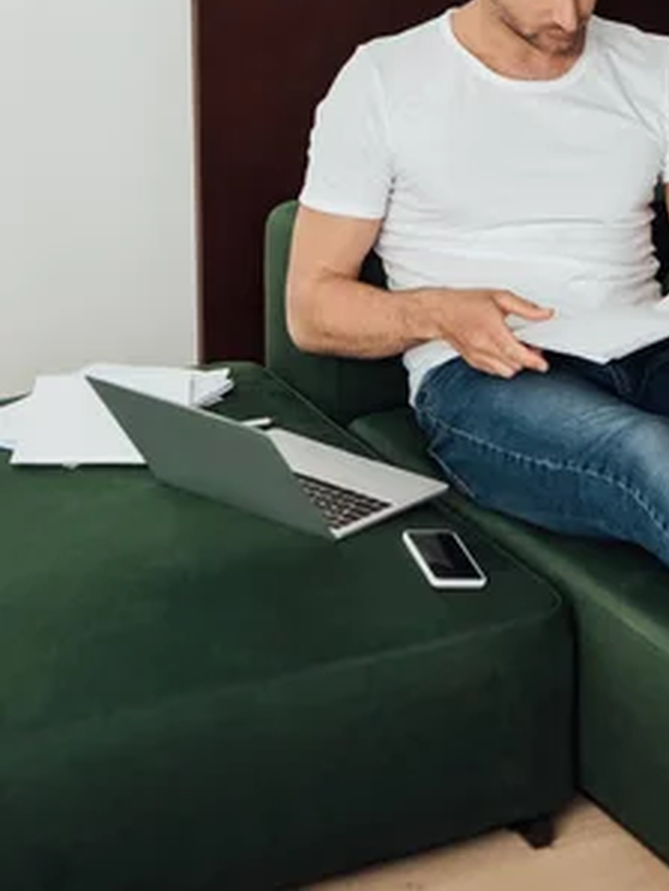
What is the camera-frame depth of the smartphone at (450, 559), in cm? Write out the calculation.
Edges: (403, 532), (485, 586)
Actual span parallel to the image plane ≈ 11.6 cm
Span in the image = √((485 − 403)² + (586 − 532)²) = 98 px
Focal length ≈ 2420 px
Depth = focal length × actual span / span in the image = 2420 × 11.6 / 98 = 286.4 cm
